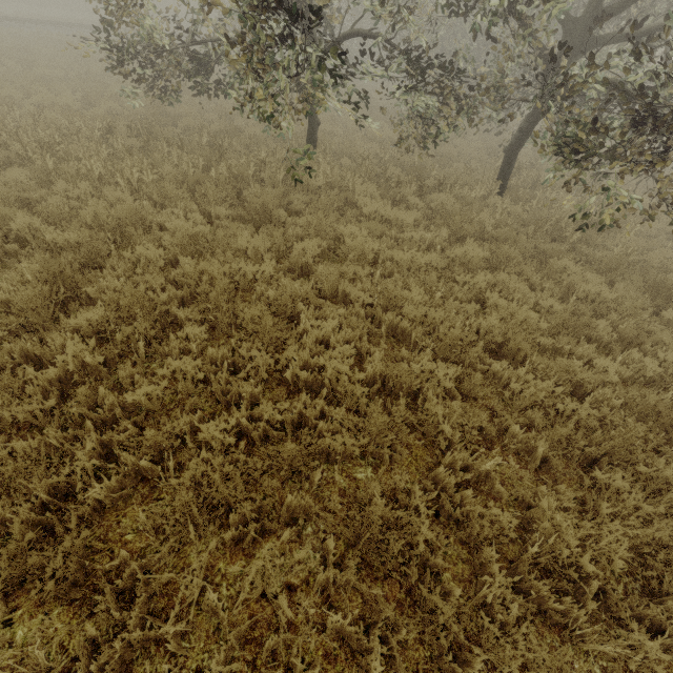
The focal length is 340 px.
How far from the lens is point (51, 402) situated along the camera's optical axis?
11.1 feet

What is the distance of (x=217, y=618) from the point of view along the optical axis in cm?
260

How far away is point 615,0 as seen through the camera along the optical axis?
10.4 metres

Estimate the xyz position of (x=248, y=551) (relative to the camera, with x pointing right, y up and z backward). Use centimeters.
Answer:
(-77, -189, -296)

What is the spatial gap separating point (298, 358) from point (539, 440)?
10.0 ft

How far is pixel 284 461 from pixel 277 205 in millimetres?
5801

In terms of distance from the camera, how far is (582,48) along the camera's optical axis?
8.07 meters

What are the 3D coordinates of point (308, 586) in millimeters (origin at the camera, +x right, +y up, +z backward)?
(-234, -2100, -2830)

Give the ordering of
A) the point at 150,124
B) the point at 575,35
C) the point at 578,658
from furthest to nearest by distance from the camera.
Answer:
1. the point at 150,124
2. the point at 575,35
3. the point at 578,658

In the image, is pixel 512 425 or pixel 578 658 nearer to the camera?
pixel 578 658

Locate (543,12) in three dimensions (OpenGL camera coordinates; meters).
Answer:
(3.99, 6.26, -6.49)

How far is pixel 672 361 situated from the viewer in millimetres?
5191

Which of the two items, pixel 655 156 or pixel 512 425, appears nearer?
pixel 512 425

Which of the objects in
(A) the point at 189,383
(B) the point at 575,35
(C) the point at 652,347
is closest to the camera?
(A) the point at 189,383

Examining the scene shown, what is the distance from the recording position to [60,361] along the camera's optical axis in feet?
12.0

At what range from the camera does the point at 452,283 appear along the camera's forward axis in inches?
245

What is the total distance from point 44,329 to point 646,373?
337 inches

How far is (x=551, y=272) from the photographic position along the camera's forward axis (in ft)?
22.4

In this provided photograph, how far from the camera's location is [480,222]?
26.8 ft

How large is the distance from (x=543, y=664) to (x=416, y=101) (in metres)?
9.46

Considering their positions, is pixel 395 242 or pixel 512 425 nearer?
pixel 512 425

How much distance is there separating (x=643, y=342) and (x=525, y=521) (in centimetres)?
419

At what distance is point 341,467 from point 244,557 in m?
1.22
